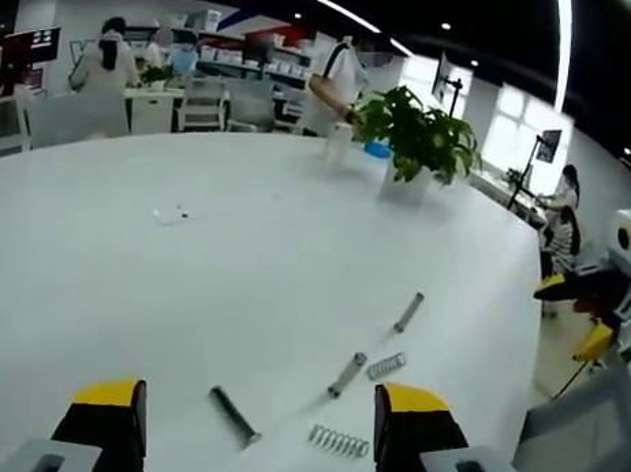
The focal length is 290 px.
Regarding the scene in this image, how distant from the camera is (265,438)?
0.617ft

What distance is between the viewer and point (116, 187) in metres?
0.465

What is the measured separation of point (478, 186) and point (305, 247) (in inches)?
127.97

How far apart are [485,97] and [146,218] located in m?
5.897

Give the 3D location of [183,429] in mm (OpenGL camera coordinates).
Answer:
(-97, -151, -171)

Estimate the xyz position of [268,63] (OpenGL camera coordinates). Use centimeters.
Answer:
(-58.3, 255.5, -367.4)

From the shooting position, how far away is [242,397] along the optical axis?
0.706 feet

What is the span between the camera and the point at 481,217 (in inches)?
41.77

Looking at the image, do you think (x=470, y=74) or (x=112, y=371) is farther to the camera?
(x=470, y=74)

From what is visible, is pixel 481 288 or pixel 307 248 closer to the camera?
pixel 307 248

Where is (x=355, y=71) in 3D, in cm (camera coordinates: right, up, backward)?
(26.7, 94.4, -146.8)

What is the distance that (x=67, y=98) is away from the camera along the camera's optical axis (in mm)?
700

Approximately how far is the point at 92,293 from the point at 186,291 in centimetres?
11.4

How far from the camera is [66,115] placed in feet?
2.324

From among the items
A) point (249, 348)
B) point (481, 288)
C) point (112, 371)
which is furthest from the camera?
point (481, 288)

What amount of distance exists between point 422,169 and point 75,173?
0.911 metres

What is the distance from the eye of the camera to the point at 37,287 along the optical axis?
215 millimetres

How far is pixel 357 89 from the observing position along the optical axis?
1530 mm

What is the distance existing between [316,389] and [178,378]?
5.03 inches

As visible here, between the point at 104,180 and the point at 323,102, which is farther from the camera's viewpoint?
the point at 323,102

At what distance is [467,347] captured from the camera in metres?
0.358

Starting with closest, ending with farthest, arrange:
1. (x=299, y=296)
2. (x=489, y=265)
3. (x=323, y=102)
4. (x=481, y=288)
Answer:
(x=299, y=296)
(x=481, y=288)
(x=489, y=265)
(x=323, y=102)

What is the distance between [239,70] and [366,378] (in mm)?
5606
